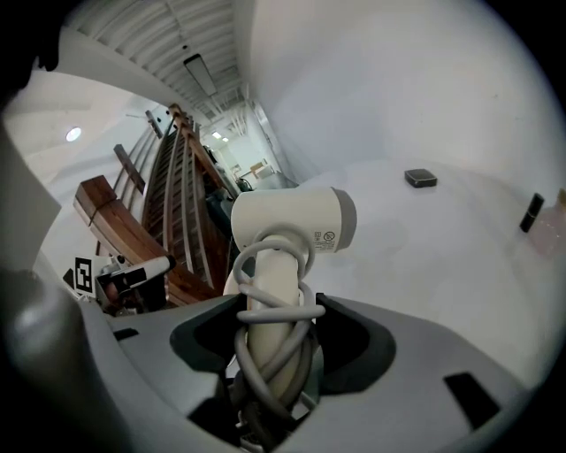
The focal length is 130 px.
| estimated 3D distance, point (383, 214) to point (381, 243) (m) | 0.07 |
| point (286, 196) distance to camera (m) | 0.11 |
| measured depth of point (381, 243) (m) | 0.18 |
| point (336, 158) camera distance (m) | 0.87 |
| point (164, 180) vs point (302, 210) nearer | point (302, 210) |
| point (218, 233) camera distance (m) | 1.57 |
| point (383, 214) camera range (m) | 0.22 |
